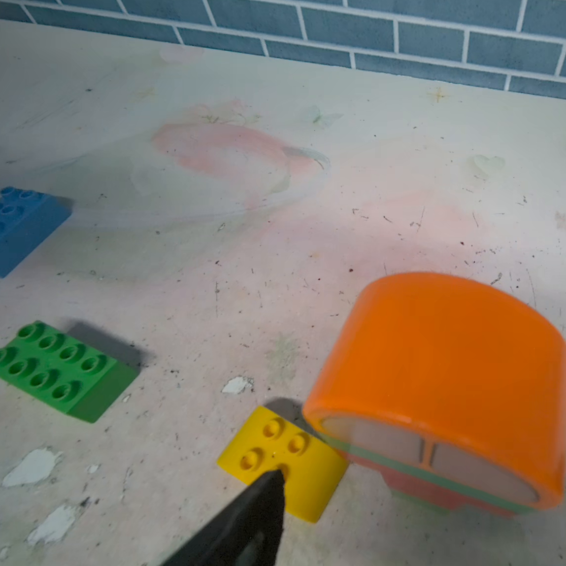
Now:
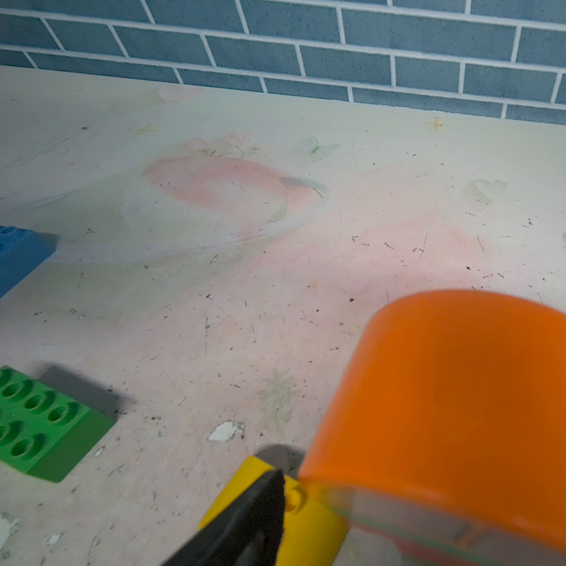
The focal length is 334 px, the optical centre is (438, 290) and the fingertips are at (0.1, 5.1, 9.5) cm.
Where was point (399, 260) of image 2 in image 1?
[397, 234]
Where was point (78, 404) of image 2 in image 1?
[106, 357]
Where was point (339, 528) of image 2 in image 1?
[338, 465]
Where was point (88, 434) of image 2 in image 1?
[116, 383]
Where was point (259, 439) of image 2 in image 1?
[267, 392]
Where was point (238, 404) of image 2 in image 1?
[248, 361]
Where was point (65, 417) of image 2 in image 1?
[96, 367]
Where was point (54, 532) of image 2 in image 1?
[93, 463]
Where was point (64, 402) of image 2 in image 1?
[94, 354]
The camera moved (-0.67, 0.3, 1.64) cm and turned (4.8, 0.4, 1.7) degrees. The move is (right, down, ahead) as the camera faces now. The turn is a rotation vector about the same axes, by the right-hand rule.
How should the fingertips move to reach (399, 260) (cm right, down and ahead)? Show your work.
Same point in image 1: (397, 234)
Lens distortion: small
Without the rotation = (397, 234) rotated by (-4.8, -0.4, -1.7) degrees = (394, 264)
Parallax in x = 394 - 399 = -5 px, too small to triangulate
Depth by eye ~ 27.9 cm
Right of the camera ~ -3.2 cm
Down from the camera ~ -2.3 cm
From the fingertips = (right, down, depth) - fingertips = (-3.2, -2.3, 27.9) - (0.1, 5.1, 9.5) = (-3.3, -7.4, 18.4) cm
Between the fingers? no
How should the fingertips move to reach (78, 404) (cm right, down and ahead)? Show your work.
Same point in image 1: (106, 357)
Lens distortion: small
Without the rotation = (106, 357) rotated by (-4.8, -0.4, -1.7) degrees = (97, 398)
Parallax in x = 97 - 78 = 19 px
Pixels from centre = 97 - 438 = -341 px
Depth = (focal length * move right - pixels from centre * move ahead) / parallax = (334 * (-0.67) - (-341) * 1.64) / 19 = (-223.78 - (-559.24)) / 19 = 335.46 / 19 = 17.7 cm
Right of the camera ~ -19.2 cm
Down from the camera ~ 5.6 cm
From the fingertips = (right, down, depth) - fingertips = (-19.2, 5.6, 17.7) - (0.1, 5.1, 9.5) = (-19.3, 0.5, 8.2) cm
Between the fingers? no
